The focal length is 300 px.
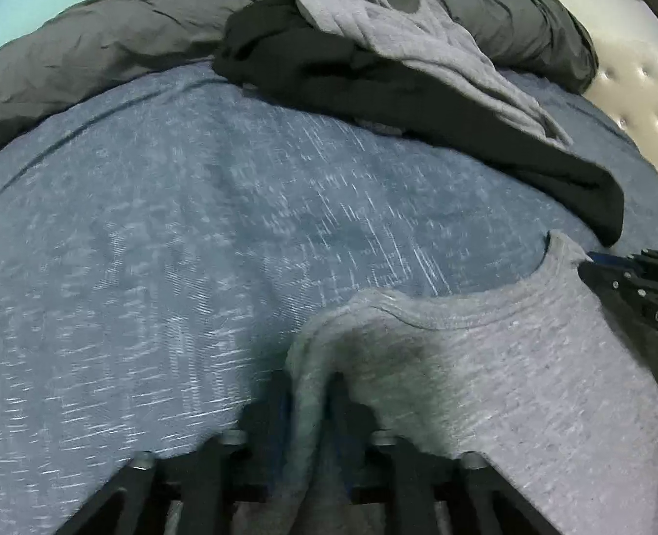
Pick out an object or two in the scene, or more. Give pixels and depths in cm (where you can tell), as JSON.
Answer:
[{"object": "rolled dark grey duvet", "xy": [62, 65]}, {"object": "blue bedcover", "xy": [135, 260], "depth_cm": 14.8}, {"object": "grey sweater", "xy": [524, 382], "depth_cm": 12.3}, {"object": "tufted headboard", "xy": [636, 80]}]

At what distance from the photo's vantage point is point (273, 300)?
0.473 ft

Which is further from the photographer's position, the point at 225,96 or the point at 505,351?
the point at 225,96

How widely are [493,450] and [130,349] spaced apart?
180 mm

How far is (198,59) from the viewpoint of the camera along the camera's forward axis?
0.32m

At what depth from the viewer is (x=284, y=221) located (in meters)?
0.17

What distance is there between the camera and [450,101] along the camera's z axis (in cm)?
24.6

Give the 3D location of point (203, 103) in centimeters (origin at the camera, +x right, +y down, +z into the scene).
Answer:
(-12.3, -17.2, 25.5)

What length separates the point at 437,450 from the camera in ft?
0.34

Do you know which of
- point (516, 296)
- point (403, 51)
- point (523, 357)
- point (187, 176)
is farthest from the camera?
point (403, 51)

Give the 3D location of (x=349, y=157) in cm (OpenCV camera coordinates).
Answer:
(1.7, -8.4, 21.8)

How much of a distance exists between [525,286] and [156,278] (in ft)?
0.72

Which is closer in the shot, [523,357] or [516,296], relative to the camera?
[523,357]

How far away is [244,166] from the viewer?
20.1cm

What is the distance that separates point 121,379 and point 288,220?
12.7 cm

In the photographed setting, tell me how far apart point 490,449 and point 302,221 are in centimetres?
15.8

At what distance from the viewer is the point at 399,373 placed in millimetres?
123

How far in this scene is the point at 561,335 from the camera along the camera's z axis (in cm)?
14.2
